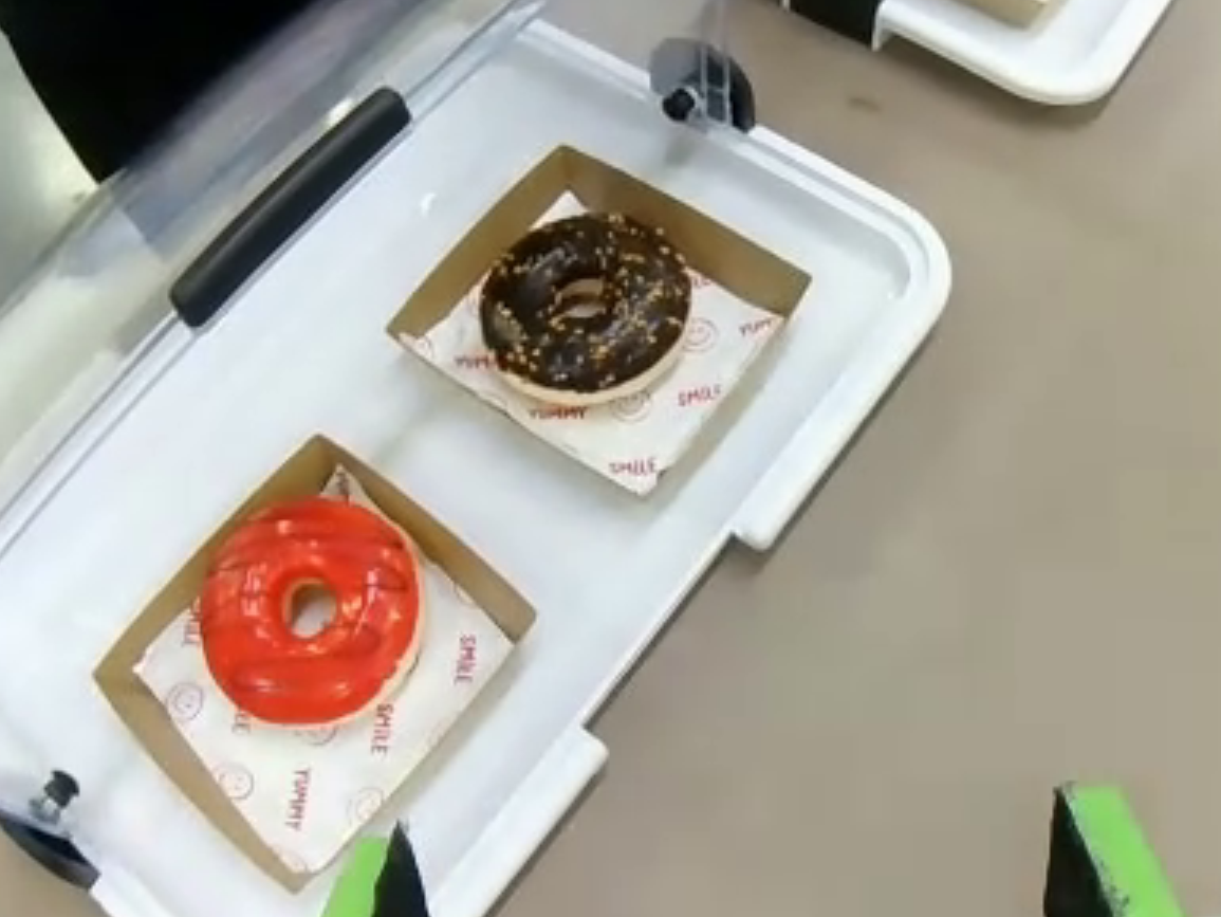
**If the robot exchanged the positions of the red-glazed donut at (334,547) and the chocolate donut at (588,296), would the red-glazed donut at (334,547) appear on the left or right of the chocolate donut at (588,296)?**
right

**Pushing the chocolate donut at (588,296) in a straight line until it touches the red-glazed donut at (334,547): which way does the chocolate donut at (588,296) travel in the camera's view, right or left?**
left

